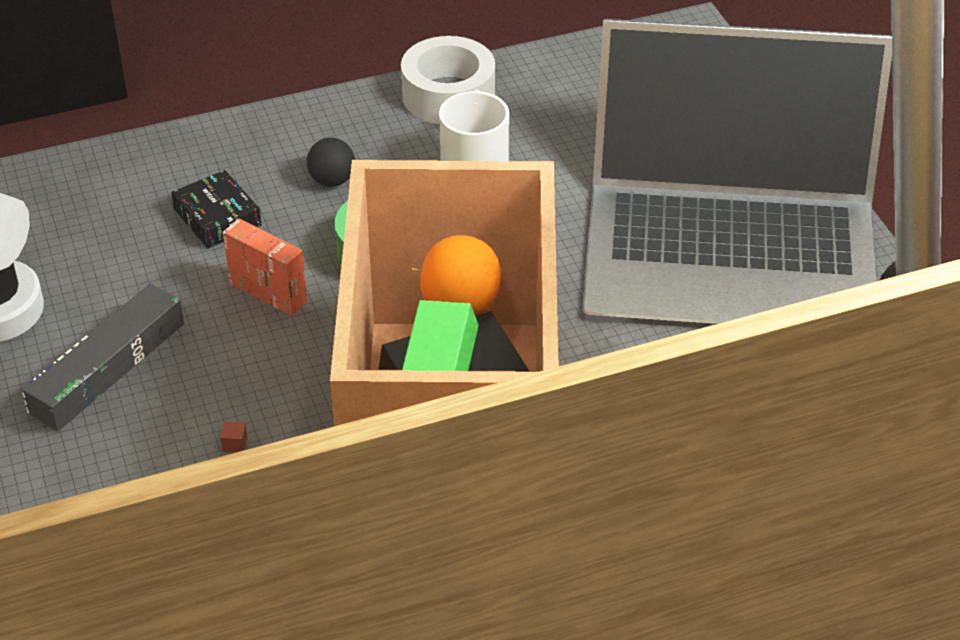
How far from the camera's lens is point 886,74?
1995 mm

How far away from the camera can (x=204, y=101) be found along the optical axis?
3704 mm

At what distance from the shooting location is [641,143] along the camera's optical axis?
2055mm

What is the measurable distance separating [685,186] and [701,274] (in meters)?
0.142

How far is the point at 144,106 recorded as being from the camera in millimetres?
3692

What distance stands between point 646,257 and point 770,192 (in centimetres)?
18.1

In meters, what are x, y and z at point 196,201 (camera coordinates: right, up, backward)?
(-0.320, 0.134, -2.039)

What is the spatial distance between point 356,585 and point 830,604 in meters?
0.495

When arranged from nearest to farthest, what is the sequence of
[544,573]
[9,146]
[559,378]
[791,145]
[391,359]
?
1. [559,378]
2. [544,573]
3. [391,359]
4. [791,145]
5. [9,146]

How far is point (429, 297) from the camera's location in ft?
5.750

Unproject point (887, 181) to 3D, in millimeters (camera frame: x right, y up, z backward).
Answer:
(795, 270, -3524)

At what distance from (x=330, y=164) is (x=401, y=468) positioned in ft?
2.701

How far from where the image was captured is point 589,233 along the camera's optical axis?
79.75 inches

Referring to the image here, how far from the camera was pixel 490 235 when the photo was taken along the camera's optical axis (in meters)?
1.843

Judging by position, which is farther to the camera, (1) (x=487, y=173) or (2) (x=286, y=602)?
(1) (x=487, y=173)

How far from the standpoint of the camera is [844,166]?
80.49 inches

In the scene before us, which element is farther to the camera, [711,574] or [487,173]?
[487,173]
